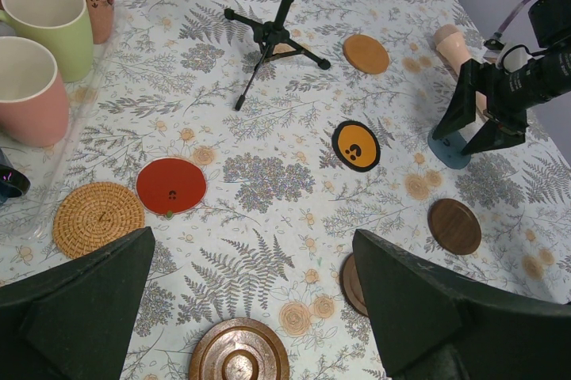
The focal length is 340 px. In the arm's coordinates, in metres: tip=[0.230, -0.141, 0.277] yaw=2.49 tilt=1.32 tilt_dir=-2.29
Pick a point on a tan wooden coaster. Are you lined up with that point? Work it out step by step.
Tan wooden coaster: at (239, 350)
Where the gripper would land if lowered vertically: (195, 307)
Error right in the picture ~ 0.051 m
Error up in the picture ~ -0.044 m
Picture right, in the arm's axes = (cos(yaw), sin(yaw)) = (cos(2.49), sin(2.49)) = (-0.795, 0.606)
Picture up, in the arm's axes = (-sin(yaw), cos(yaw)) = (-0.606, -0.795)
Move = error right * picture right + error up * picture up = 0.051 * (-0.795, 0.606) + (-0.044) * (-0.606, -0.795) = (-0.014, 0.066) m
Target = tip + move = (0.230, -0.141) + (-0.014, 0.066) = (0.216, -0.075) m
Distance to move = sqrt((-0.014)**2 + 0.066**2) = 0.067 m
Lined up (within 0.02 m)? 0.067 >= 0.02, so no
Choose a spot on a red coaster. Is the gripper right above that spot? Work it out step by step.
Red coaster: at (170, 181)
Where the gripper would land if lowered vertically: (195, 307)
Error right in the picture ~ -0.044 m
Error up in the picture ~ 0.151 m
Picture right, in the arm's axes = (cos(yaw), sin(yaw)) = (cos(2.49), sin(2.49)) = (-0.795, 0.606)
Picture up, in the arm's axes = (-sin(yaw), cos(yaw)) = (-0.606, -0.795)
Move = error right * picture right + error up * picture up = -0.044 * (-0.795, 0.606) + 0.151 * (-0.606, -0.795) = (-0.057, -0.147) m
Target = tip + move = (0.230, -0.141) + (-0.057, -0.147) = (0.173, -0.288) m
Distance to move = sqrt((-0.057)**2 + (-0.147)**2) = 0.158 m
Lined up (within 0.02 m)? 0.158 >= 0.02, so no
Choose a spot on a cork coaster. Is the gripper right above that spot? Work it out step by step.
Cork coaster: at (100, 214)
Where the gripper would land if lowered vertically: (195, 307)
Error right in the picture ~ -0.118 m
Error up in the picture ~ 0.100 m
Picture right, in the arm's axes = (cos(yaw), sin(yaw)) = (cos(2.49), sin(2.49)) = (-0.795, 0.606)
Picture up, in the arm's axes = (-sin(yaw), cos(yaw)) = (-0.606, -0.795)
Move = error right * picture right + error up * picture up = -0.118 * (-0.795, 0.606) + 0.100 * (-0.606, -0.795) = (0.033, -0.151) m
Target = tip + move = (0.230, -0.141) + (0.033, -0.151) = (0.263, -0.292) m
Distance to move = sqrt(0.033**2 + (-0.151)**2) = 0.155 m
Lined up (within 0.02 m)? 0.155 >= 0.02, so no
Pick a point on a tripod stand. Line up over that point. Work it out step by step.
Tripod stand: at (270, 33)
Where the gripper would land if lowered vertically: (195, 307)
Error right in the picture ~ 0.073 m
Error up in the picture ~ 0.373 m
Picture right, in the arm's axes = (cos(yaw), sin(yaw)) = (cos(2.49), sin(2.49)) = (-0.795, 0.606)
Picture up, in the arm's axes = (-sin(yaw), cos(yaw)) = (-0.606, -0.795)
Move = error right * picture right + error up * picture up = 0.073 * (-0.795, 0.606) + 0.373 * (-0.606, -0.795) = (-0.284, -0.252) m
Target = tip + move = (0.230, -0.141) + (-0.284, -0.252) = (-0.054, -0.393) m
Distance to move = sqrt((-0.284)**2 + (-0.252)**2) = 0.380 m
Lined up before the move (within 0.02 m)? 0.380 >= 0.02, so no
